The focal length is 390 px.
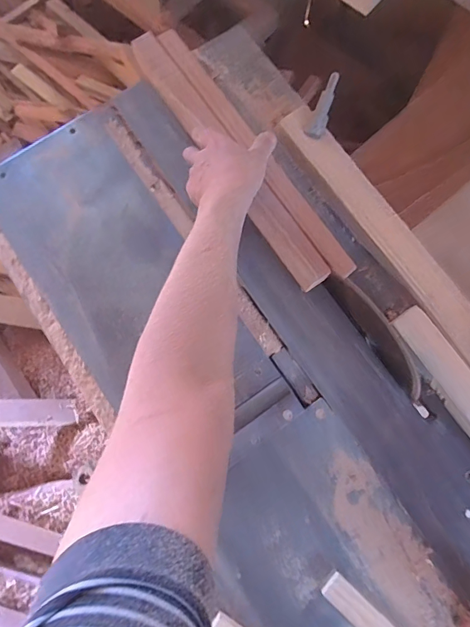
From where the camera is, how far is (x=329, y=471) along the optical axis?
1.665ft

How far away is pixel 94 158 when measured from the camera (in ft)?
1.925

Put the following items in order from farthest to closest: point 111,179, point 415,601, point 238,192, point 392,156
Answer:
point 392,156, point 111,179, point 415,601, point 238,192

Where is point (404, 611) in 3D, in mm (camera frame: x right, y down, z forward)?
(206, 363, 481)

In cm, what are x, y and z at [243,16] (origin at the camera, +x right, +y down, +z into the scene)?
(2.5, -86.1, 114.4)

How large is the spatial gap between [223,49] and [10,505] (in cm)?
100.8

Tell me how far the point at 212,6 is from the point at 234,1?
0.212ft

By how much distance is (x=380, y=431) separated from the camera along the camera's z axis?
1.694 ft

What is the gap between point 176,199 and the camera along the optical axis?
592 millimetres

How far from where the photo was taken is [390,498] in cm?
50.3

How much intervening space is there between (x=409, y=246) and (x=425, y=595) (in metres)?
0.433

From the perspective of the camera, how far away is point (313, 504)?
1.640 ft

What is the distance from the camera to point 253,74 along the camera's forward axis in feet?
2.023

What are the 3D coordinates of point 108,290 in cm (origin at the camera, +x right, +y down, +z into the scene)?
(-17.6, -3.2, 55.0)

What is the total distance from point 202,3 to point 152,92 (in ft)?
2.491

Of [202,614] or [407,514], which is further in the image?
[407,514]

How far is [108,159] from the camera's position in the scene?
588 mm

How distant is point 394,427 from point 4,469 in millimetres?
940

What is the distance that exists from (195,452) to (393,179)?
80.8 cm

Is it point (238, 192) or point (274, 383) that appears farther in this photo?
point (274, 383)

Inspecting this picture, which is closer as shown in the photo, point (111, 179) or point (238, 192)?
point (238, 192)

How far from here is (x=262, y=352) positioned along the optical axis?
53.8cm

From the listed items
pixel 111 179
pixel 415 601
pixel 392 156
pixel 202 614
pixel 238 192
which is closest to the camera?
pixel 202 614
